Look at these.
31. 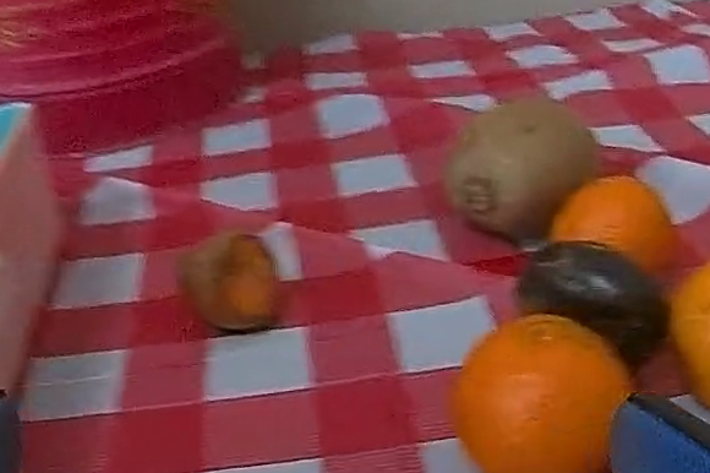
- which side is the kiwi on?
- Right
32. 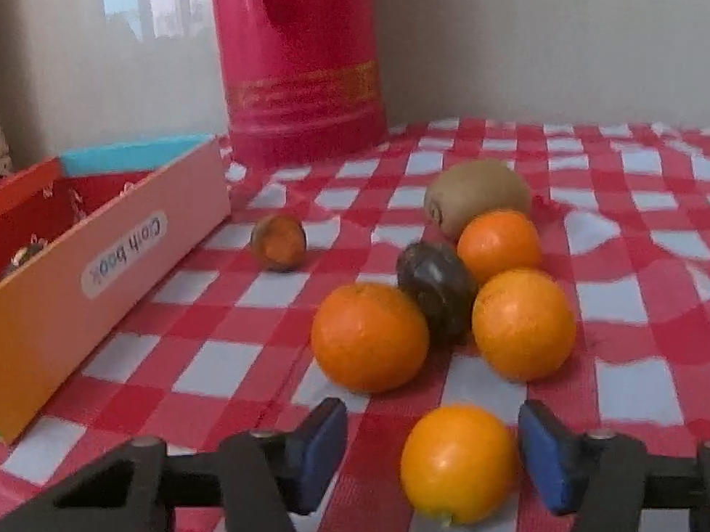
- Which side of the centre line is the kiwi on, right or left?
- Right
